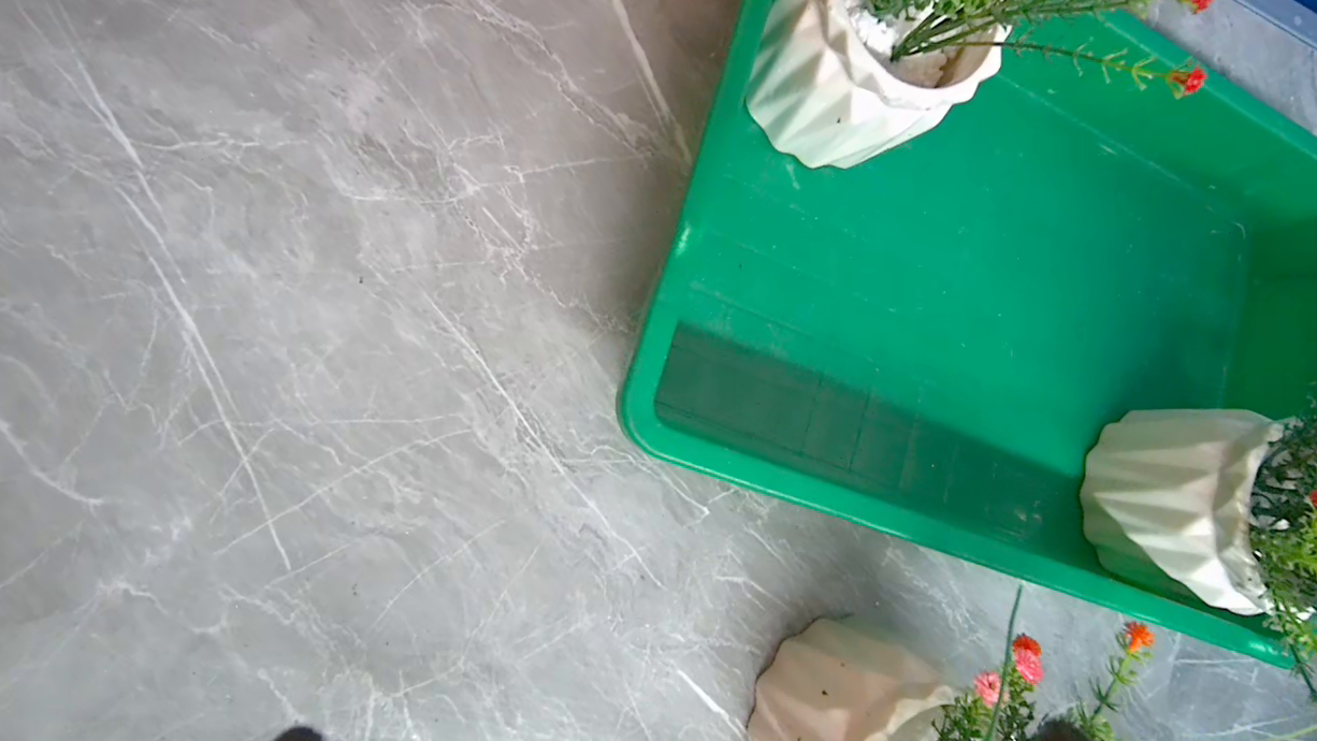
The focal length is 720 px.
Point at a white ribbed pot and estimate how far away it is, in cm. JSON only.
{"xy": [830, 110], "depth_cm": 29.3}
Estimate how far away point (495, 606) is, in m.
0.298
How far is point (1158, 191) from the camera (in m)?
0.418
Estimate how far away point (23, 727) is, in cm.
24.9
